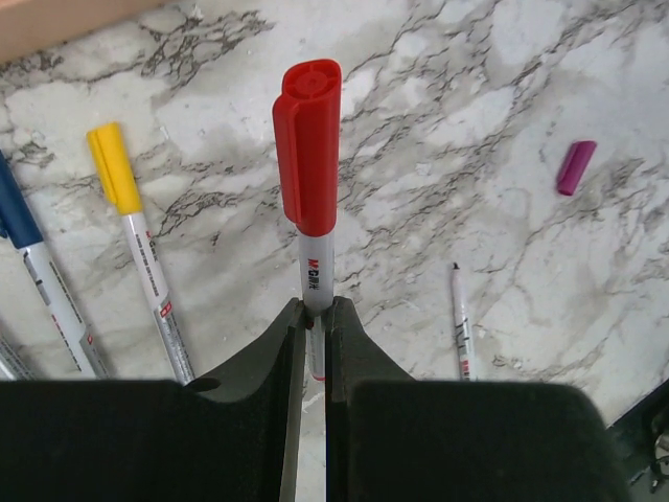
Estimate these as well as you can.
Q: Which is further off, the point at [598, 32] or the yellow-capped pen at pixel [131, 240]?
A: the point at [598, 32]
Q: Which is further off, the point at [285, 45] or the point at [467, 154]?
A: the point at [467, 154]
Q: Which is further off, the point at [142, 69] or the point at [497, 466]?
A: the point at [142, 69]
Q: Distance, the point at [464, 223] to the yellow-capped pen at pixel [131, 240]? I need it in inches.
A: 7.7in
Q: distance from the point at [598, 32] to the point at [605, 83]? I need it in inches.
A: 1.4in
Q: How far away does the point at [605, 83] sit from the point where this was shot? I need it in inches.
A: 11.8in
Q: how far between the point at [467, 154] and the point at [142, 69]
I need it in inches.
A: 7.5in
